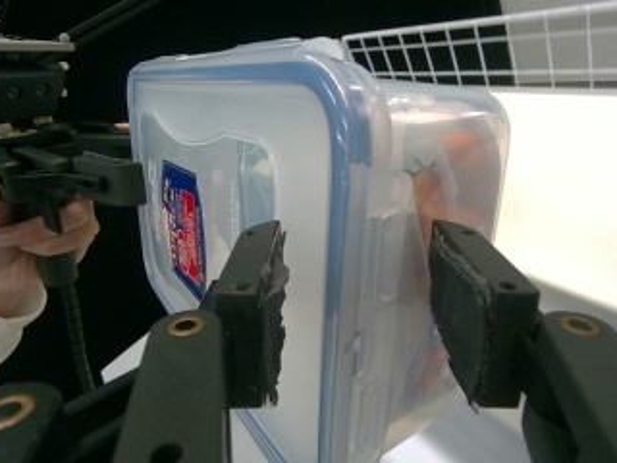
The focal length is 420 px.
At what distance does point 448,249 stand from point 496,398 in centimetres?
3.0

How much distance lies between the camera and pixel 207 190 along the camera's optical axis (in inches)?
6.90

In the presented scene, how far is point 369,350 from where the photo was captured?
0.092 meters

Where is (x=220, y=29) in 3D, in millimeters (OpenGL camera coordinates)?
(-224, 518, -1079)

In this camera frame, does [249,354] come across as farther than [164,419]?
Yes

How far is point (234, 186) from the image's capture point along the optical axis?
0.490ft

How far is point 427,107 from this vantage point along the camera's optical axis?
0.098m

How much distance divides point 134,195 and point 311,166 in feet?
0.550

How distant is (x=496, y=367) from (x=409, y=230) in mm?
32

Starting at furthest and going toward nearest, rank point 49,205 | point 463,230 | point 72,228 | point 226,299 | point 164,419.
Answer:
point 72,228 → point 49,205 → point 463,230 → point 226,299 → point 164,419

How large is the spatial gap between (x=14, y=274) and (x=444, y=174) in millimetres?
341

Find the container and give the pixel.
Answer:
(299,145)

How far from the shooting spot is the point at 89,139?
279mm

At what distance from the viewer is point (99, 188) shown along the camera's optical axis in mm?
217

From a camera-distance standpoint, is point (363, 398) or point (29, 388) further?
point (363, 398)

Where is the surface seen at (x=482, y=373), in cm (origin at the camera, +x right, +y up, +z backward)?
(3.1, -2.5, -7.3)

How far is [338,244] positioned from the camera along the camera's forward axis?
0.280 feet

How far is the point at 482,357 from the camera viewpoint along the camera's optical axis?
0.072m
